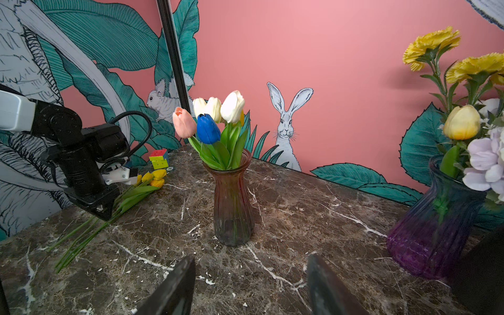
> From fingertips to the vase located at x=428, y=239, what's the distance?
approximately 42.6 cm
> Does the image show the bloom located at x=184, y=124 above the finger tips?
yes
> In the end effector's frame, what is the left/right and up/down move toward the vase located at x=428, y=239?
33.9 cm to the right; 18.5 cm down
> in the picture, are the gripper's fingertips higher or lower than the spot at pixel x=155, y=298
higher
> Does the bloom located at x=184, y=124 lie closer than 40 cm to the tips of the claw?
yes
